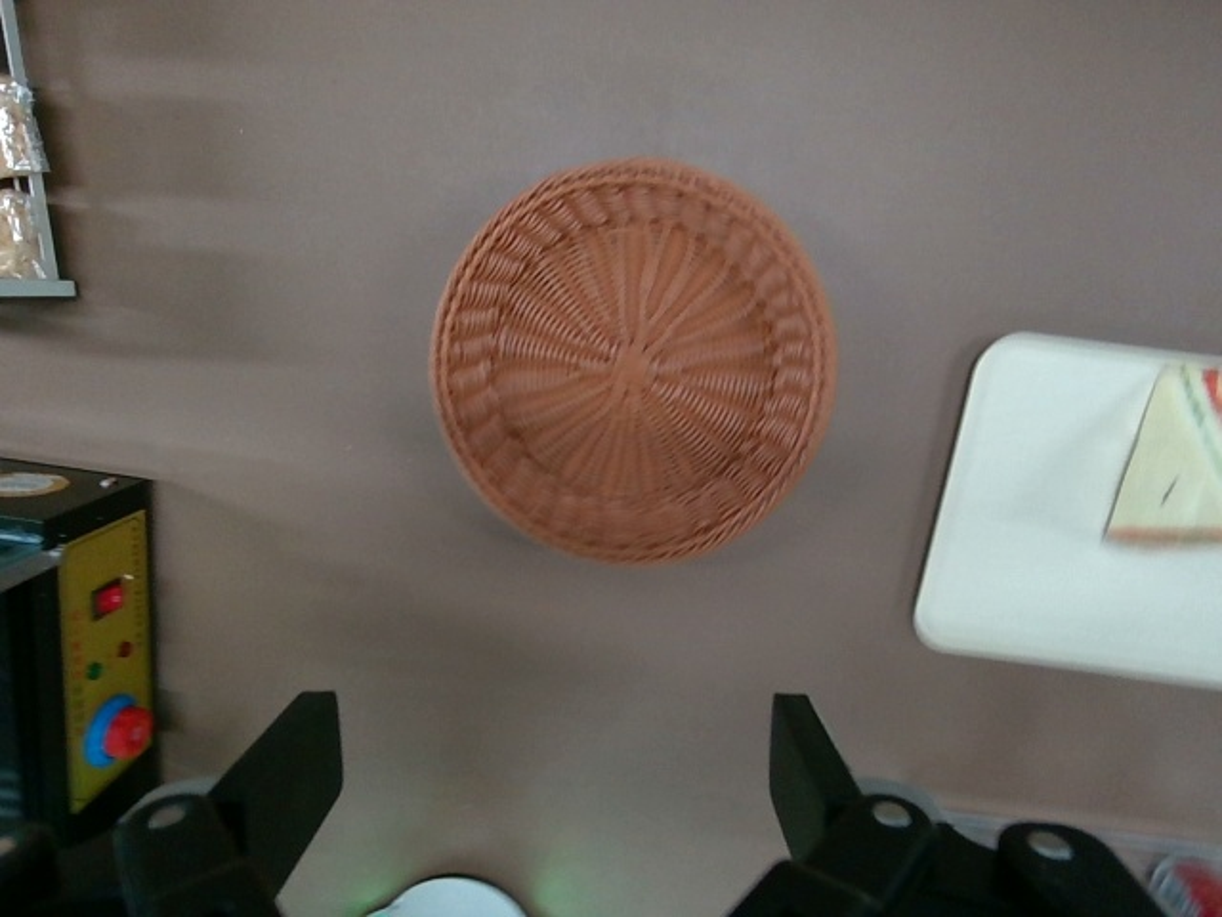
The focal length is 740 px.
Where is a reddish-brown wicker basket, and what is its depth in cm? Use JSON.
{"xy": [634, 360], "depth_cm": 58.0}
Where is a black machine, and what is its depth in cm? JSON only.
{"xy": [75, 631], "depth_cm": 55.9}
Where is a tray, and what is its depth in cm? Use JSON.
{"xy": [1033, 553], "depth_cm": 61.1}
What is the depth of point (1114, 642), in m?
0.628
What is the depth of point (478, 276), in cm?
53.6
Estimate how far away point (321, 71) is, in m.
0.548
